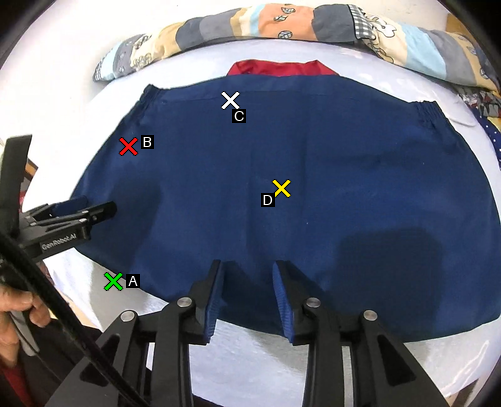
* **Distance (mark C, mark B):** 16 centimeters
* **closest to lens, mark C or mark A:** mark A
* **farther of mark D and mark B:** mark B
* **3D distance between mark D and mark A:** 19 centimeters
